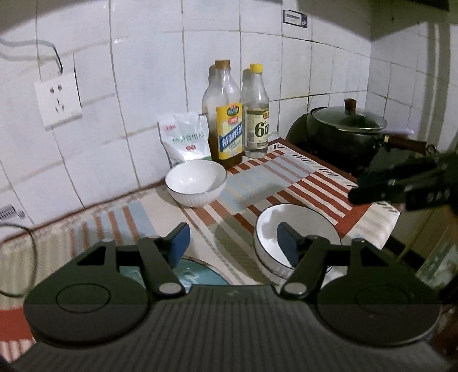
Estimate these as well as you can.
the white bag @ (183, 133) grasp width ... 110mm
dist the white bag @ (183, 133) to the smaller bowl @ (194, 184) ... 120mm
